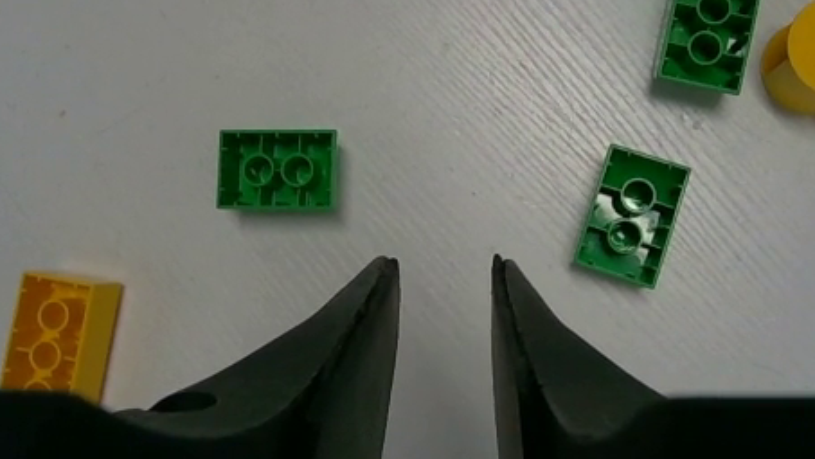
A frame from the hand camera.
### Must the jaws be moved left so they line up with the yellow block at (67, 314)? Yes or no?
yes

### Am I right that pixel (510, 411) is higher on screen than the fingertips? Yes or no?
No.

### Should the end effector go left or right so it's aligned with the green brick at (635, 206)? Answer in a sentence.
To grasp the green brick at (635, 206), the jaws have to slide right.

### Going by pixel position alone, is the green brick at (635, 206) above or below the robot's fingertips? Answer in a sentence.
The green brick at (635, 206) appears above the robot's fingertips in the 2D image.

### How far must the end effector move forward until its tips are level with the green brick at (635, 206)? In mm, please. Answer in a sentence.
To be level with the green brick at (635, 206), the gripper must still advance 87 mm.

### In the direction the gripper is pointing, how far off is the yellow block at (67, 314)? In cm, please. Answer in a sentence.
Looking down the gripper's axis, the fingertips are behind the yellow block at (67, 314) by 5.9 cm.

